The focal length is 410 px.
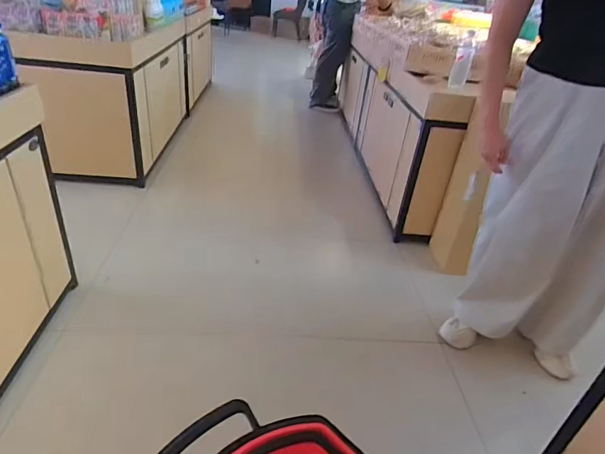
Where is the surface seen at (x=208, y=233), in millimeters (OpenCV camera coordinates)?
(-428, 28, 1866)

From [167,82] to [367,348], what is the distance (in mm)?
1746

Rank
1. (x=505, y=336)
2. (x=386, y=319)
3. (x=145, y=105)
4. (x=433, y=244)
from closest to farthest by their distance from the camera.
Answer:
(x=505, y=336)
(x=386, y=319)
(x=433, y=244)
(x=145, y=105)

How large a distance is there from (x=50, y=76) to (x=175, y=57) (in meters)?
1.047

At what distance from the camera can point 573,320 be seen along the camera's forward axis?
117.5 cm

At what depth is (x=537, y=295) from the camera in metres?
1.188

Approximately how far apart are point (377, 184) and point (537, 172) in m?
1.068

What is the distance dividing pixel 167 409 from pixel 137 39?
151.8 centimetres

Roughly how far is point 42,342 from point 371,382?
0.997 metres

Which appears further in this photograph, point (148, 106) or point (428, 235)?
point (148, 106)

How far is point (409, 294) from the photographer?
58.52 inches

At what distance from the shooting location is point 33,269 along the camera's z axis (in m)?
1.099

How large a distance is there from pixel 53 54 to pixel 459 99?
1.582 meters

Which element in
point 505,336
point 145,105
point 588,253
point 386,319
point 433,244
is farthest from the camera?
point 145,105

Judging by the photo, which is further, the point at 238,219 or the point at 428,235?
the point at 238,219

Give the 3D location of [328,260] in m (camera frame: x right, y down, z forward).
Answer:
(0.113, 0.149, 1.799)

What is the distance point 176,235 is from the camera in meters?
1.814

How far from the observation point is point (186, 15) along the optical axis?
8.390 ft

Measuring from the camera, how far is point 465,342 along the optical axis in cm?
126.7

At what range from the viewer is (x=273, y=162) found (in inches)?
94.65

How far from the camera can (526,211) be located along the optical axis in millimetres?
1073

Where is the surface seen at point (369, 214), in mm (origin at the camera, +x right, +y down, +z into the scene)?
(325, -60, 1969)
